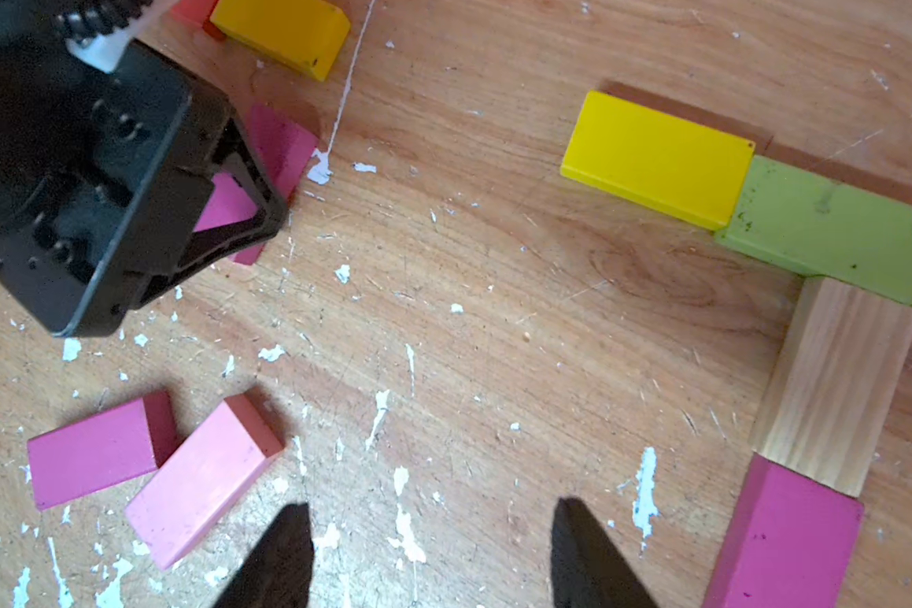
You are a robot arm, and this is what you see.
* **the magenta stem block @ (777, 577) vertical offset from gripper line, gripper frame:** down by 8 centimeters
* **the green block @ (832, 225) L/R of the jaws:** right
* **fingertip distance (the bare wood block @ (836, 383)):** 15 centimeters
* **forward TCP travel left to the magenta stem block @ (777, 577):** 4 centimeters
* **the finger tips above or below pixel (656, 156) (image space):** below
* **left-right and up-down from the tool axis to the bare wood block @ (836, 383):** right by 13 centimeters and down by 3 centimeters
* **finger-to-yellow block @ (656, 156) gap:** 15 centimeters
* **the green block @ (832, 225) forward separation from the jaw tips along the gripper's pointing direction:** 10 centimeters
